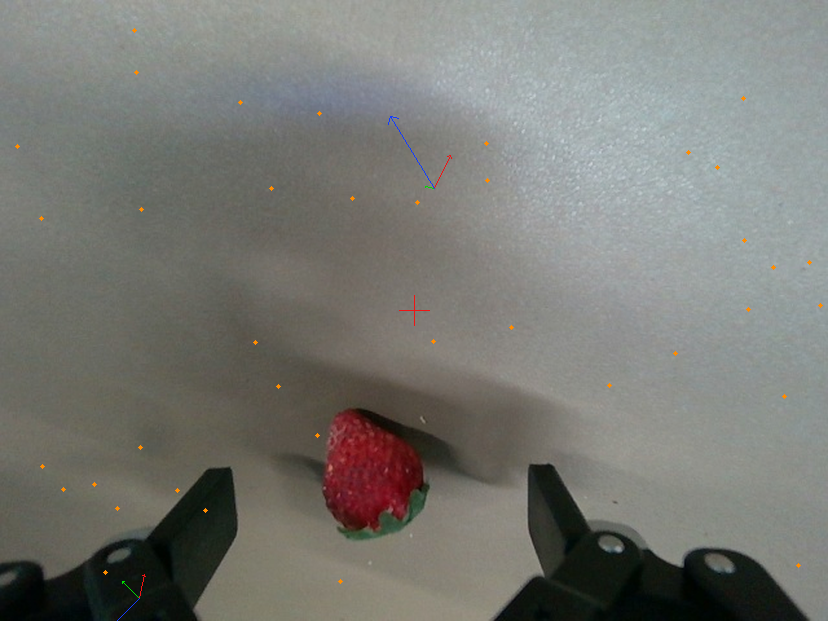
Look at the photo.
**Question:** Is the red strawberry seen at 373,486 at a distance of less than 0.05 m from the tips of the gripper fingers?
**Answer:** yes

